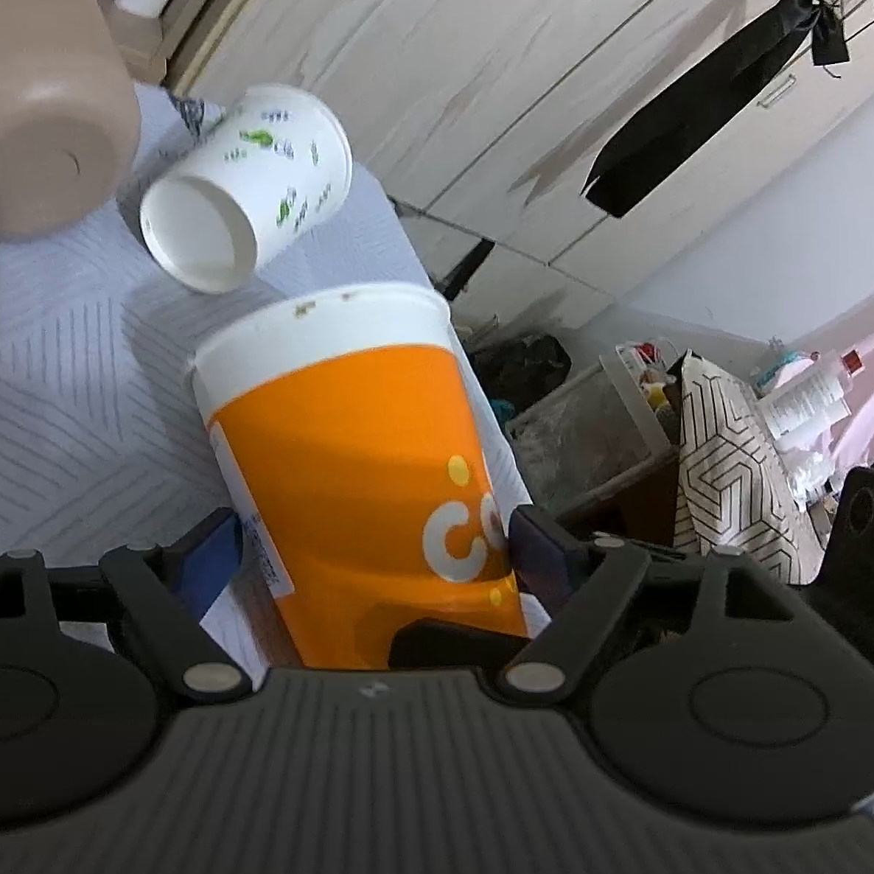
The beige cylinder @ (33, 119) and the orange cup @ (332, 402) are 11.7 cm apart.
In reality, the orange cup @ (332, 402) is 6.5 cm wide.
The picture puts the beige cylinder @ (33, 119) at a depth of 11.9 cm.
